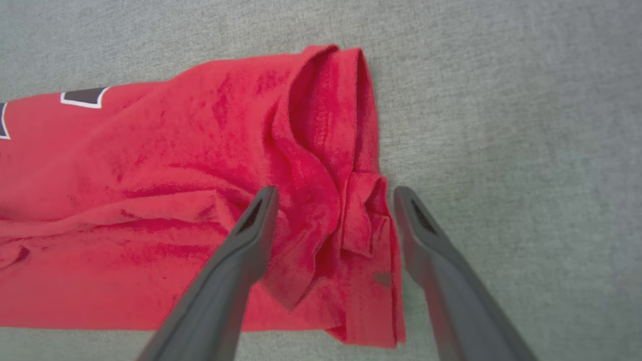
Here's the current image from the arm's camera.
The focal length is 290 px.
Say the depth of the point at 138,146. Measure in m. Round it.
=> 0.15
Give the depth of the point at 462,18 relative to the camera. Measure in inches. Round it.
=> 5
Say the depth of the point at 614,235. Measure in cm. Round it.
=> 11
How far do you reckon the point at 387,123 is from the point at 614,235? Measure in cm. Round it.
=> 10
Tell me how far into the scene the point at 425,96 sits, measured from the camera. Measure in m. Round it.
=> 0.13
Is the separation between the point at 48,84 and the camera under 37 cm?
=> yep
